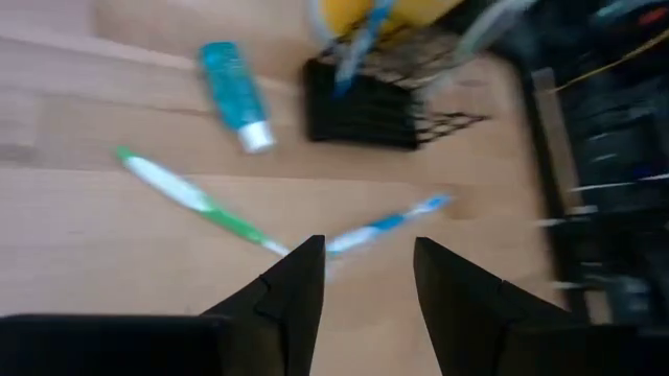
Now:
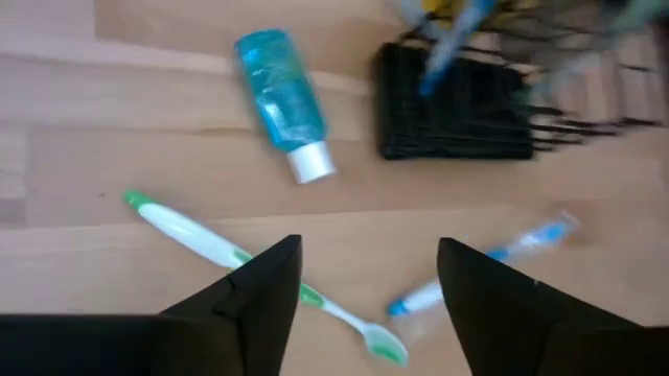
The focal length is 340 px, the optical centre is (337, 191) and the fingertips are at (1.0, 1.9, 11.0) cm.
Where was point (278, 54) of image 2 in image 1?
[231, 60]
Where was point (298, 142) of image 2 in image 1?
[245, 122]
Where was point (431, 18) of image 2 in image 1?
[338, 42]
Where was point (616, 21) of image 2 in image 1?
[455, 51]
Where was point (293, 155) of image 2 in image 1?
[242, 130]
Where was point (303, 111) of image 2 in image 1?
[250, 100]
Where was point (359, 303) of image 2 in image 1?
[291, 242]
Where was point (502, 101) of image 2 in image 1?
[394, 106]
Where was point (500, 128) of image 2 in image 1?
[392, 124]
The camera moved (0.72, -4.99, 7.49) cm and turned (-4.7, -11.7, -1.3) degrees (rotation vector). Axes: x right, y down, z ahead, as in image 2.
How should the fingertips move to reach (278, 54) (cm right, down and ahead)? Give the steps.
Match in image 1: (231, 60)
Lens distortion: small
Without the rotation = (231, 60) rotated by (4.7, 11.7, 1.3) degrees = (304, 31)
Parallax in x = 304 - 278 = 26 px
Pixels from centre = 304 - 337 = -33 px
Depth = (focal length · move right - pixels from centre · move ahead) / parallax = (340 · 0.72 - (-33) · 7.49) / 26 = (244.8 - (-247.17)) / 26 = 491.97 / 26 = 18.9 cm
Right of the camera = (x - centre x) · depth / focal length = (278 - 337) · 18.9 / 340 = -3.3 cm
Down from the camera = (y - centre y) · depth / focal length = (54 - 191) · 18.9 / 340 = -7.6 cm
Offset = (right, down, depth) - fingertips = (-3.3, -7.6, 18.9) - (1.0, 1.9, 11.0) = (-4.3, -9.5, 7.9) cm
Between the fingers? no
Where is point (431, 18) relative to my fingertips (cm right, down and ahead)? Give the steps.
Match in image 1: (338, 42)
Lens distortion: small
Without the rotation = (338, 42) rotated by (4.7, 11.7, 1.3) degrees = (414, 4)
Parallax in x = 414 - 431 = -17 px
Pixels from centre = 414 - 337 = 77 px
Depth = (focal length · move right - pixels from centre · move ahead) / parallax = (340 · 0.72 - 77 · 7.49) / (-17) = (244.8 - 576.73) / (-17) = -331.93 / (-17) = 19.5 cm
Right of the camera = (x - centre x) · depth / focal length = (431 - 337) · 19.5 / 340 = 5.4 cm
Down from the camera = (y - centre y) · depth / focal length = (18 - 191) · 19.5 / 340 = -9.9 cm
Offset = (right, down, depth) - fingertips = (5.4, -9.9, 19.5) - (1.0, 1.9, 11.0) = (4.4, -11.8, 8.5) cm
Between the fingers? no
